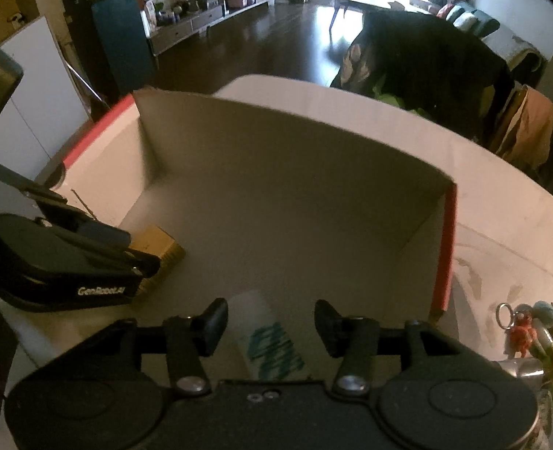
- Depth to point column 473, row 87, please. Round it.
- Roughly 63 cm.
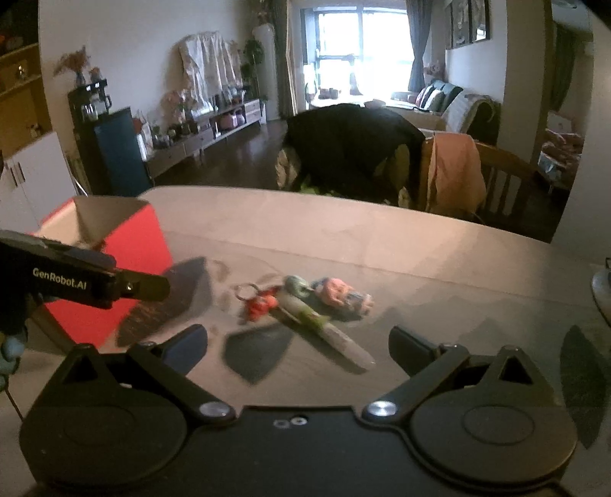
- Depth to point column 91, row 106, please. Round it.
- Roughly 163 cm.
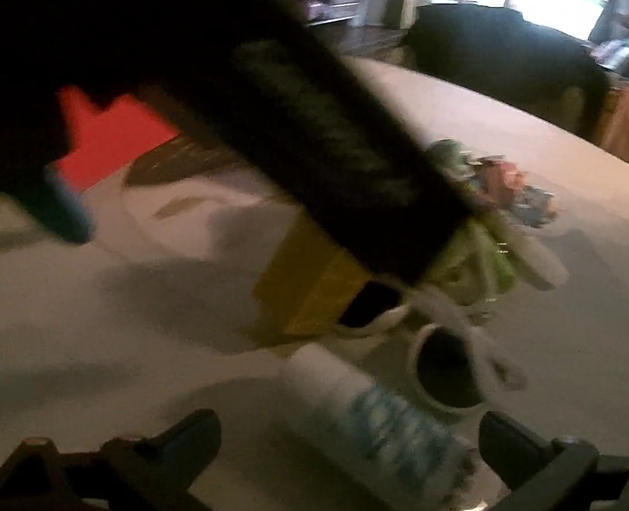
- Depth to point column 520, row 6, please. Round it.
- Roughly 375 cm.
